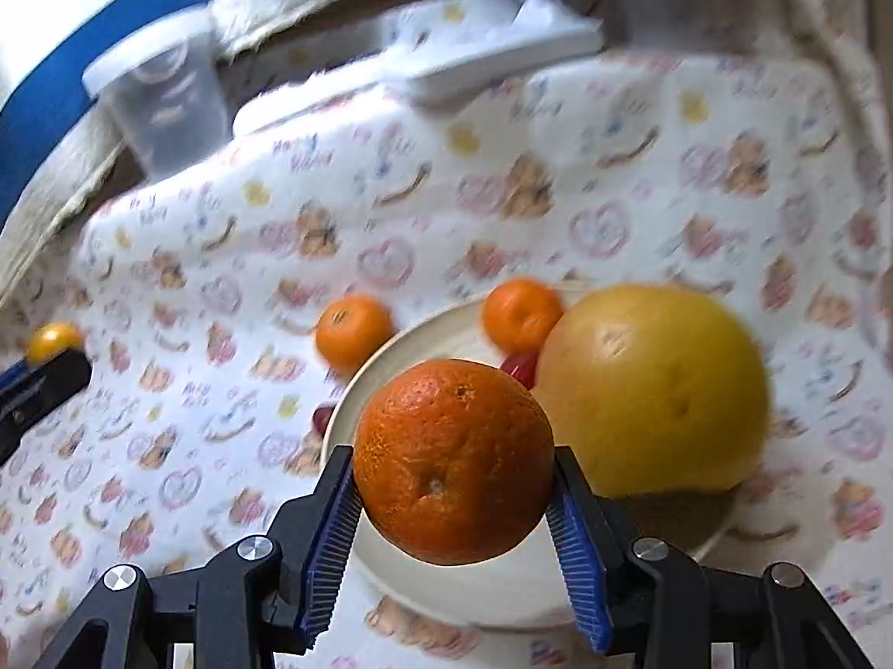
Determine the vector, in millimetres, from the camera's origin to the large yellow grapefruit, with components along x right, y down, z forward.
[60, 16, 131]
